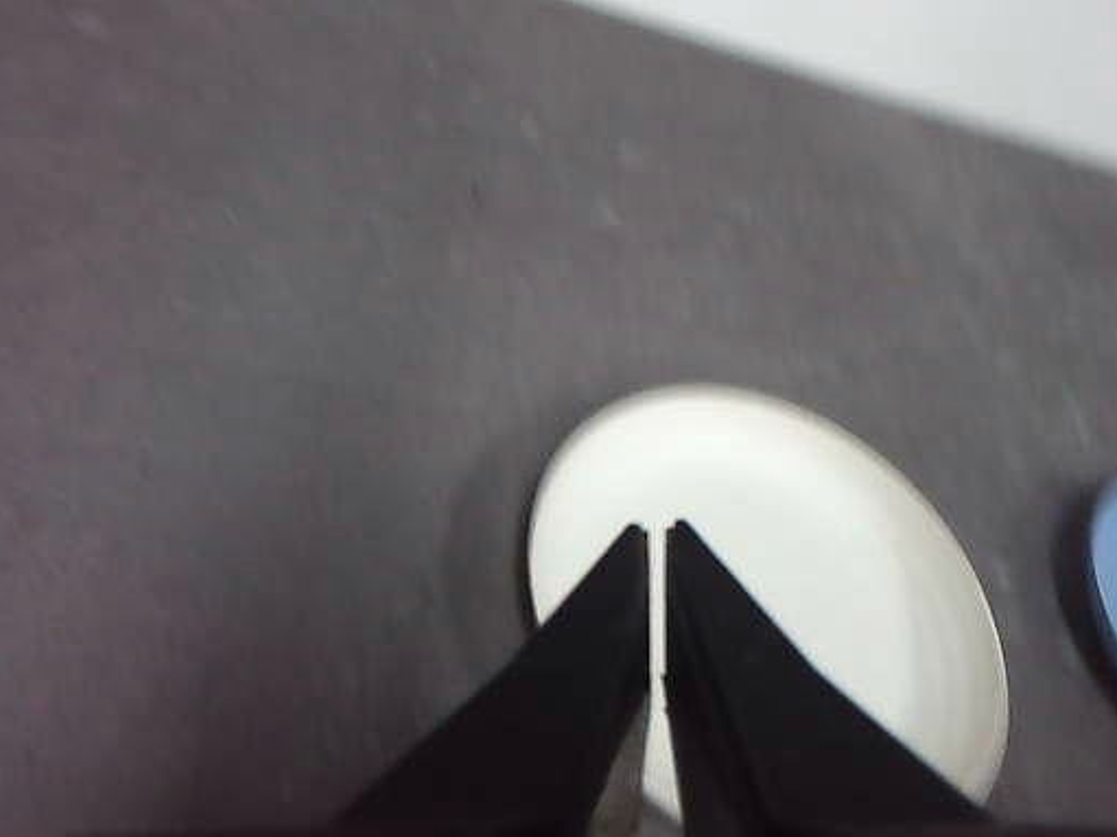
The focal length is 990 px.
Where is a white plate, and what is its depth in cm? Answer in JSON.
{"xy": [814, 521], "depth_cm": 45.6}
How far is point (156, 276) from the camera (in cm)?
41.7
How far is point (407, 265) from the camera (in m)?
0.477
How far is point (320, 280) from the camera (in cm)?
44.9
